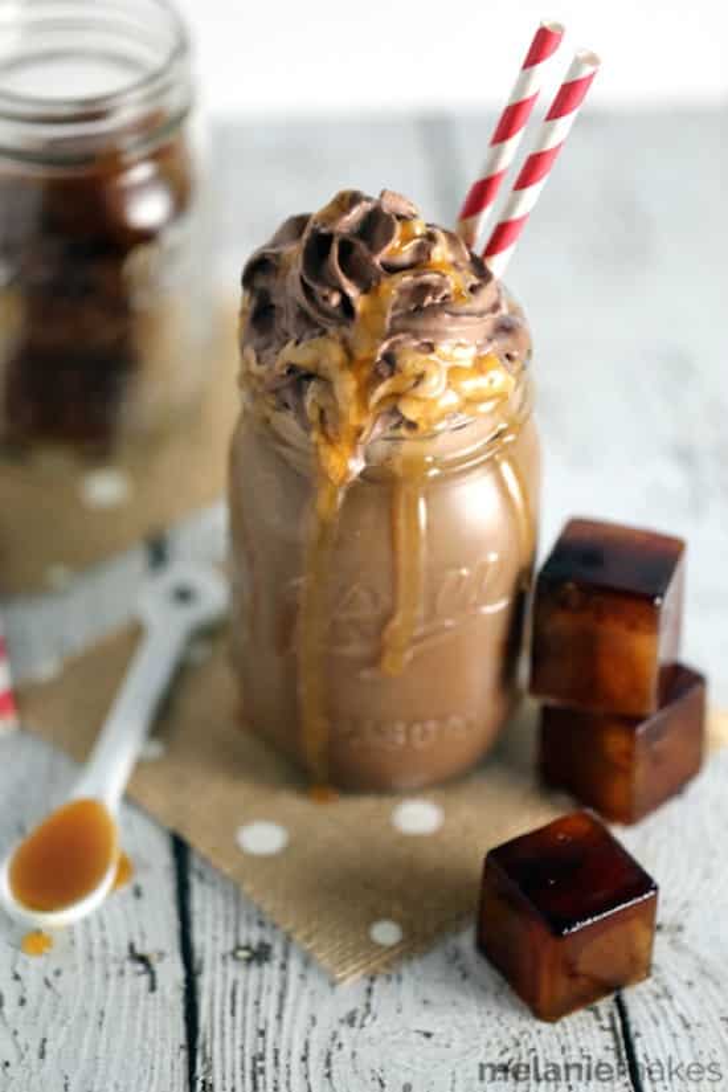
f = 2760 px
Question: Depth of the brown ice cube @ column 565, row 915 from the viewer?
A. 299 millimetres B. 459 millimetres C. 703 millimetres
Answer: C

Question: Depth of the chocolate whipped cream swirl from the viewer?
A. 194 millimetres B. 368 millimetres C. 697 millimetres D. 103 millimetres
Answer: C

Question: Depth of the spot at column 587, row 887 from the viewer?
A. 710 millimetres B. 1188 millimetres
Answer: A

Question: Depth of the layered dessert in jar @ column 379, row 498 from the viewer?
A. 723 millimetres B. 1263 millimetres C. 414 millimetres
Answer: A

